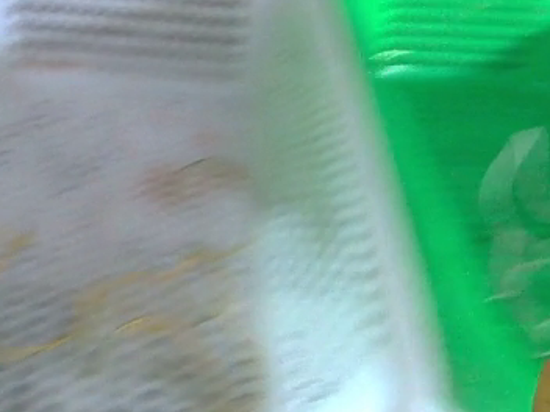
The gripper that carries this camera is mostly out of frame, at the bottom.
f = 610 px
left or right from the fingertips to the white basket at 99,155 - left
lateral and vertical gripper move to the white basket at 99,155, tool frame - left 8.4 centimetres / down 9.9 centimetres
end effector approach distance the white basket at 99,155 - 31.0 centimetres
